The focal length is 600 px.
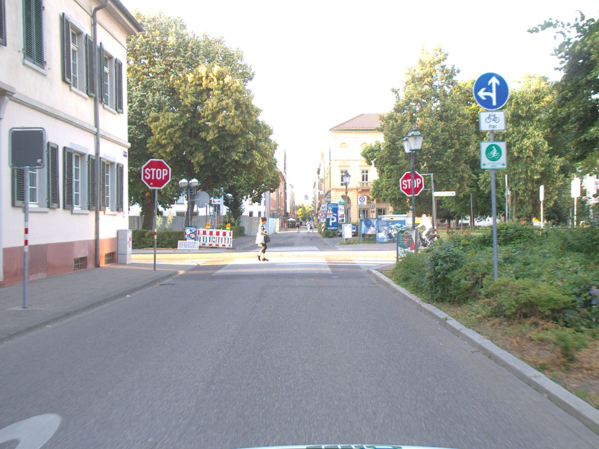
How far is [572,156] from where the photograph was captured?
12.2m

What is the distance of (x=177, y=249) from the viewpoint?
34202 millimetres

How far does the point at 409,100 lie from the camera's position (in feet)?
162

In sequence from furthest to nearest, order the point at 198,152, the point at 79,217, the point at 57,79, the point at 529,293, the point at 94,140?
the point at 198,152, the point at 94,140, the point at 79,217, the point at 57,79, the point at 529,293

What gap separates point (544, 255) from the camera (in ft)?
34.7

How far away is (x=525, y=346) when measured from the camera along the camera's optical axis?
6.98 m

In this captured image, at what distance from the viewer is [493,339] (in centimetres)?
757

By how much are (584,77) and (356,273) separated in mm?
9185

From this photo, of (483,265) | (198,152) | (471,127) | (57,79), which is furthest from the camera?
(471,127)

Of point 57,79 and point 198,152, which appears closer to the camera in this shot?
point 57,79

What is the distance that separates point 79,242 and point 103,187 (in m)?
2.34

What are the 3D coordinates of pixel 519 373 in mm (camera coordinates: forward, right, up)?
(6075, 2232, -1442)

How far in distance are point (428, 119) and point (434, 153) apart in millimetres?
2990

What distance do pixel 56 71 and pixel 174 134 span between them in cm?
1947

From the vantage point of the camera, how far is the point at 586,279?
26.3ft

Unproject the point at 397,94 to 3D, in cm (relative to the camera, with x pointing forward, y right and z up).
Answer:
(5404, 876, 1113)

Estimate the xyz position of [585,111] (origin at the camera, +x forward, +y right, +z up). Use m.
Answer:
(11.59, 5.58, 2.10)

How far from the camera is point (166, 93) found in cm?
3725

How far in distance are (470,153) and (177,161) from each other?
75.9 ft

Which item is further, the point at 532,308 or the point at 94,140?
the point at 94,140

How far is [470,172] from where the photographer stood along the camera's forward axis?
5649cm

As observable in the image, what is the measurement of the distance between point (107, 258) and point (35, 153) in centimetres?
1030

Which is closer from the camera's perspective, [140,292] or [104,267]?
[140,292]
